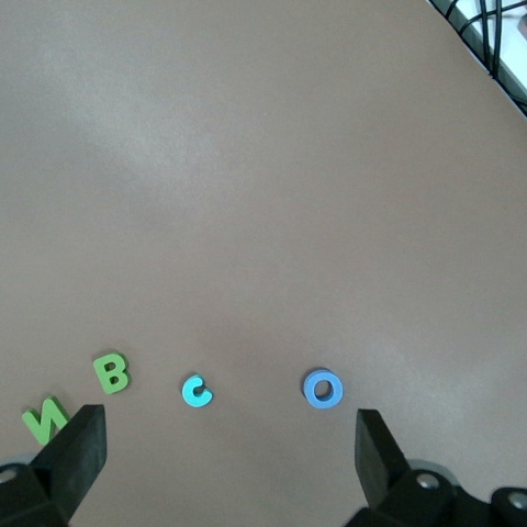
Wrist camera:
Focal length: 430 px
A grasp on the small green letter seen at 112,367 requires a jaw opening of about 2.5 cm.
